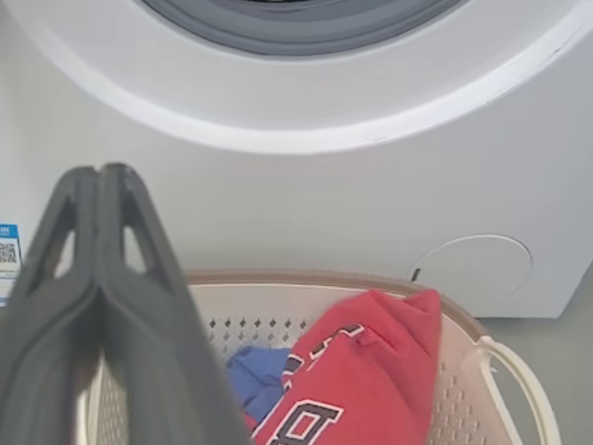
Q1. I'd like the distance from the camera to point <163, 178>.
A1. 565 millimeters

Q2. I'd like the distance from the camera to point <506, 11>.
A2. 534 millimeters

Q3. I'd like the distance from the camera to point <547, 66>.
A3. 547 millimeters

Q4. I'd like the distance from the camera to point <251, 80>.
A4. 536 millimeters

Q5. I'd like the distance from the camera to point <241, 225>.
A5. 615 millimeters

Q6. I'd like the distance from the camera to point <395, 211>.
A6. 631 millimeters

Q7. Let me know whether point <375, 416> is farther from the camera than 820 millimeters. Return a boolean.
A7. False

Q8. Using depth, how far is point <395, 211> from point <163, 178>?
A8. 207 millimeters

